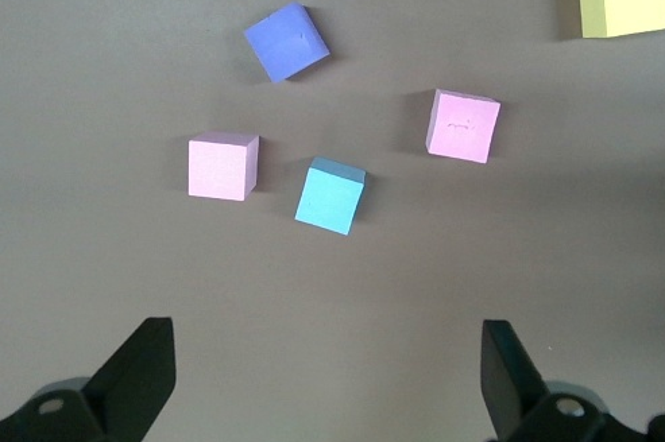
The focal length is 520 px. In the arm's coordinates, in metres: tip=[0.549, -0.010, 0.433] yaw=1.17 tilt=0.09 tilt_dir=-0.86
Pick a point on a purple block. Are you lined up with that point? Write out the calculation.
Purple block: pixel (285, 39)
Spot straight below the gripper: (366, 143)
Error right in the image ~ -0.077 m
Error up in the image ~ 0.115 m
Image right, in the arm's axes = (cos(yaw), sin(yaw)) = (cos(1.17), sin(1.17)) = (0.390, 0.921)
Image up, in the arm's axes = (-sin(yaw), cos(yaw)) = (-0.921, 0.390)
Move = error right * image right + error up * image up = -0.077 * (0.390, 0.921) + 0.115 * (-0.921, 0.390) = (-0.136, -0.026) m
Target = tip + move = (0.549, -0.010) + (-0.136, -0.026) = (0.413, -0.036) m
Length of the move = sqrt((-0.136)**2 + (-0.026)**2) = 0.138 m
Lined up (within 0.02 m)? 0.138 >= 0.02, so no
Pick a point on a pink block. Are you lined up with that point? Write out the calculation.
Pink block: pixel (461, 119)
Spot straight below the gripper: (366, 143)
Error right in the image ~ 0.099 m
Error up in the image ~ 0.032 m
Image right, in the arm's axes = (cos(yaw), sin(yaw)) = (cos(1.17), sin(1.17)) = (0.390, 0.921)
Image up, in the arm's axes = (-sin(yaw), cos(yaw)) = (-0.921, 0.390)
Move = error right * image right + error up * image up = 0.099 * (0.390, 0.921) + 0.032 * (-0.921, 0.390) = (0.009, 0.104) m
Target = tip + move = (0.549, -0.010) + (0.009, 0.104) = (0.558, 0.094) m
Length of the move = sqrt(0.009**2 + 0.104**2) = 0.104 m
Lined up (within 0.02 m)? 0.104 >= 0.02, so no
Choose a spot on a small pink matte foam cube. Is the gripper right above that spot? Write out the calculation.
Small pink matte foam cube: pixel (223, 159)
Spot straight below the gripper: (366, 143)
Error right in the image ~ -0.147 m
Error up in the image ~ -0.006 m
Image right, in the arm's axes = (cos(yaw), sin(yaw)) = (cos(1.17), sin(1.17)) = (0.390, 0.921)
Image up, in the arm's axes = (-sin(yaw), cos(yaw)) = (-0.921, 0.390)
Move = error right * image right + error up * image up = -0.147 * (0.390, 0.921) + (-0.006) * (-0.921, 0.390) = (-0.052, -0.138) m
Target = tip + move = (0.549, -0.010) + (-0.052, -0.138) = (0.497, -0.148) m
Length of the move = sqrt((-0.052)**2 + (-0.138)**2) = 0.147 m
Lined up (within 0.02 m)? 0.147 >= 0.02, so no
